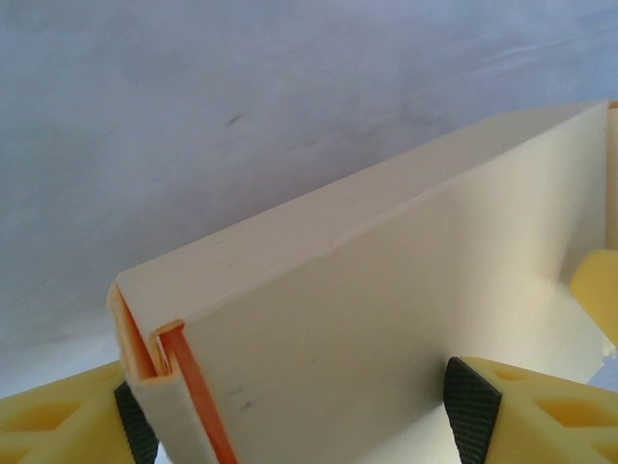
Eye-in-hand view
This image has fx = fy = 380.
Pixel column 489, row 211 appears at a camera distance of 92mm.
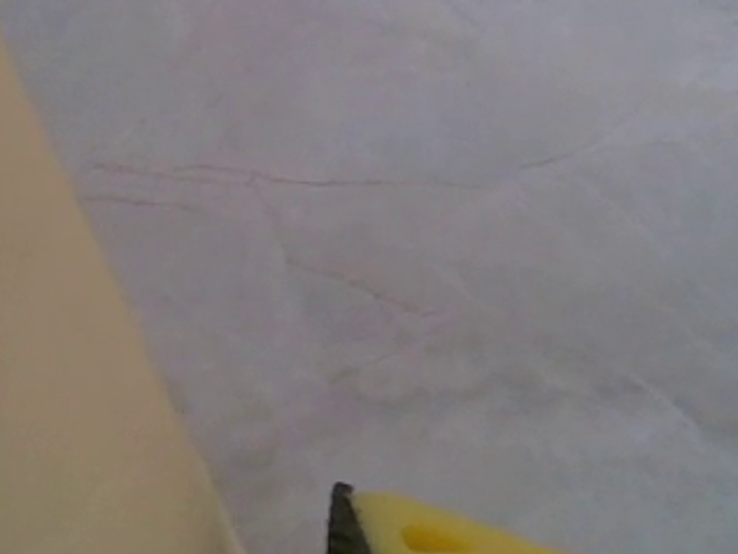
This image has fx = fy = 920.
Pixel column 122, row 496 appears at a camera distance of 147mm.
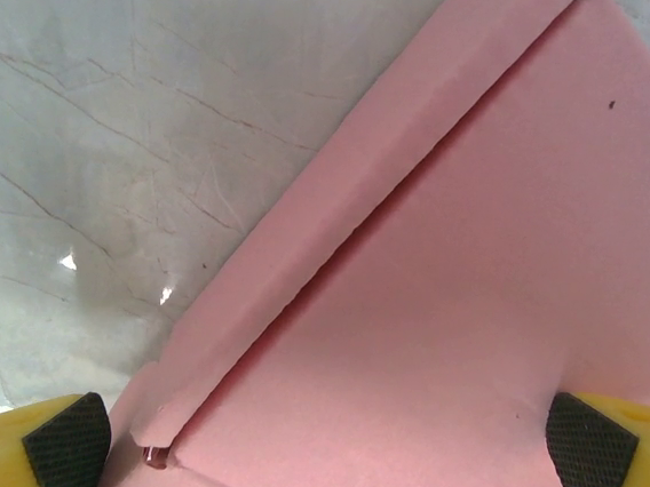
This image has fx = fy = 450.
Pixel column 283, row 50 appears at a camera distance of 95mm.
